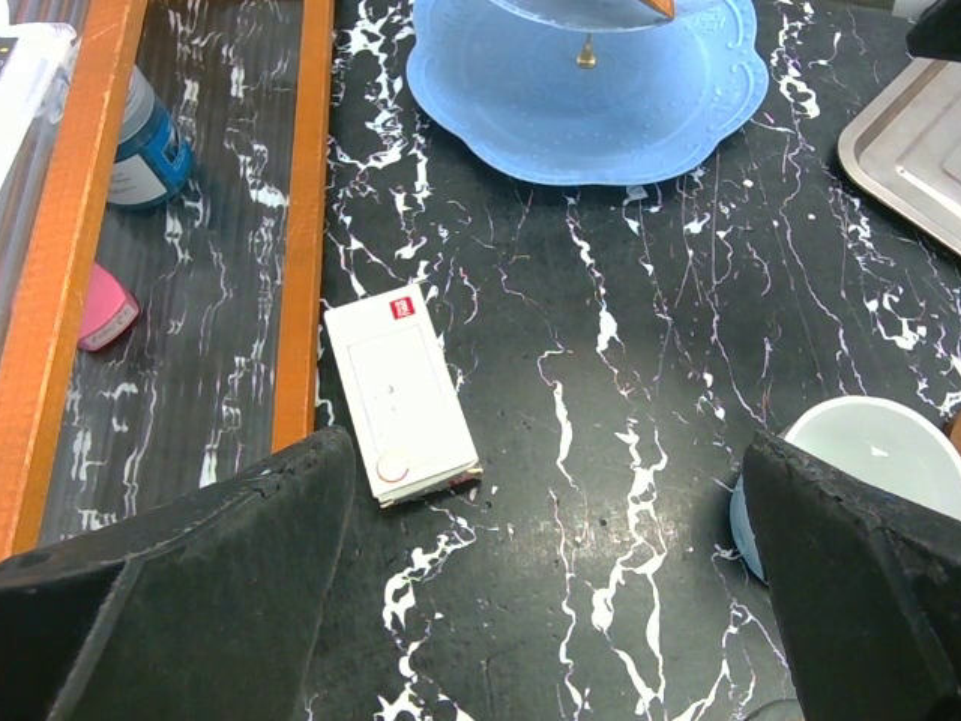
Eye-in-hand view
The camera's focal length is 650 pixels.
* **the small white box longest visible dimension:** 11.5 cm
* **the small white box span across:** 5.4 cm
